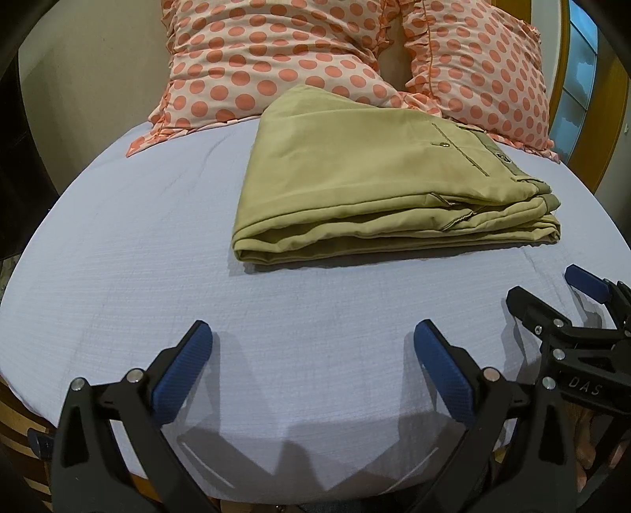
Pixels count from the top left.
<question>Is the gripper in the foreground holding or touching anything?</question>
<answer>No, the foreground gripper's jaws are open and hold nothing.</answer>
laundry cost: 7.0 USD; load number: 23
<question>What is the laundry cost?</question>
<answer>7.0 USD</answer>
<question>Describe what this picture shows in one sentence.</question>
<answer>A folded olive-green garment lies on a pale sheet in front of two pillows with orange polka dots, with black gripper arms with blue pads in the foreground.</answer>
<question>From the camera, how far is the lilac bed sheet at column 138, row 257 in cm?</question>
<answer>15</answer>
